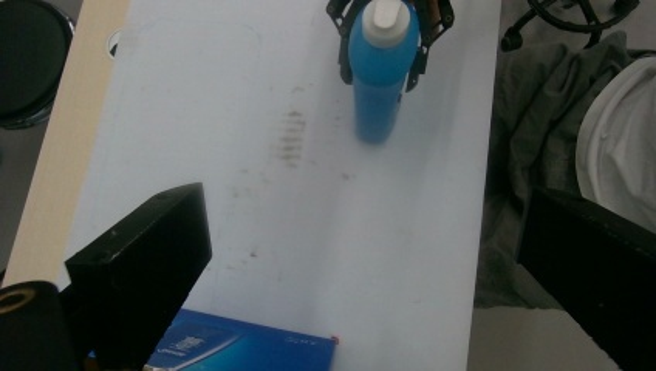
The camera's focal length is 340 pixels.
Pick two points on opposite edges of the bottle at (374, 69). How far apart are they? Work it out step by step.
Real span ≈ 4.4 cm
Edge pixels: (349, 64), (405, 76)
Span in pixels = √((405 - 349)² + (76 - 64)²) = 57 px
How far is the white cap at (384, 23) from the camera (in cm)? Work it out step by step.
Real span ≈ 3.2 cm
Edge pixels: (362, 23), (409, 23)
Span in pixels = 409 - 362 = 47 px
Depth = focal length × real span / span in pixels = 340 × 3.2 / 47 = 23.1 cm
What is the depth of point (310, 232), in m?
0.401
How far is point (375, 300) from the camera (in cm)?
38.2
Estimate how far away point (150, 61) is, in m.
0.458
